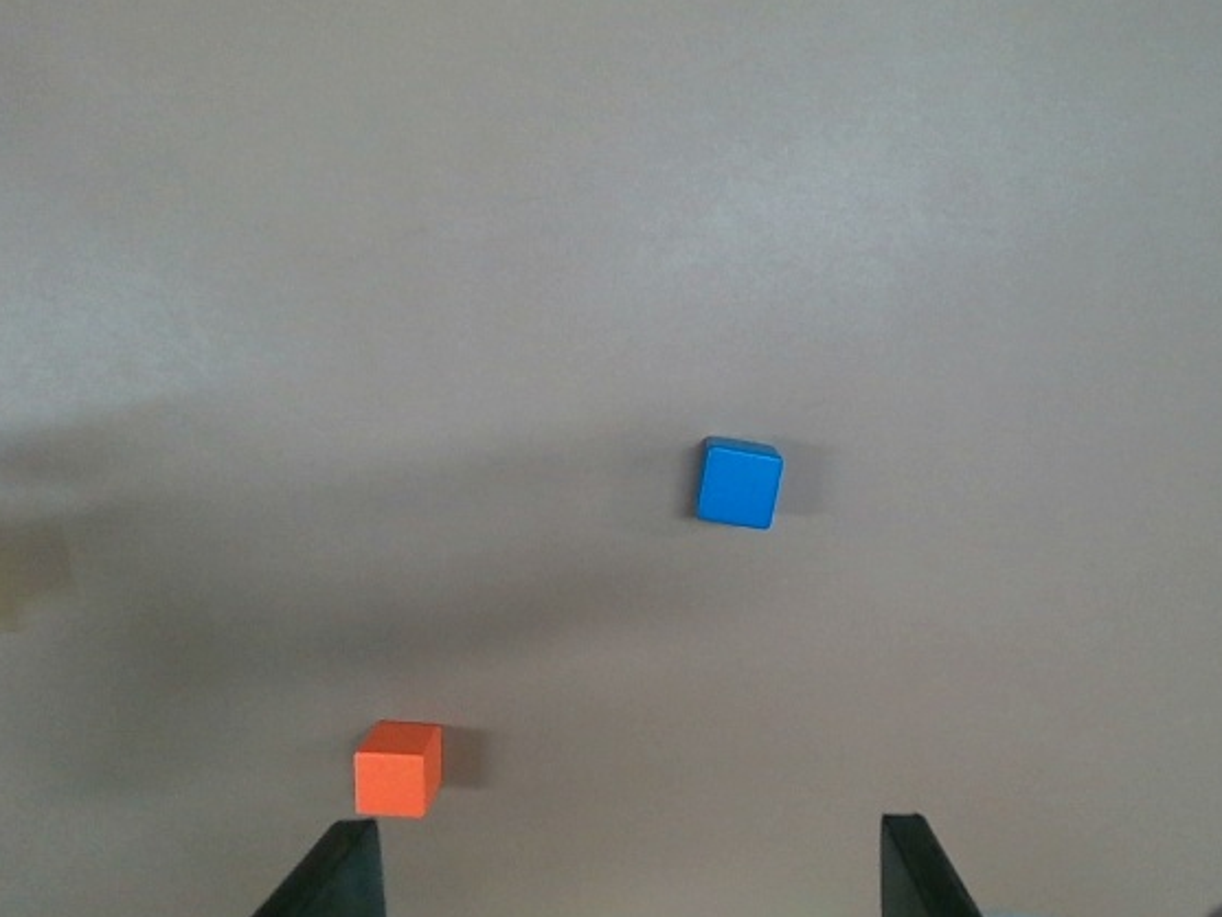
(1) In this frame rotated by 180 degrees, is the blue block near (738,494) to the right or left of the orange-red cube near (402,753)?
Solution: left
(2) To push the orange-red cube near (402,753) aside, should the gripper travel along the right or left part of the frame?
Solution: left
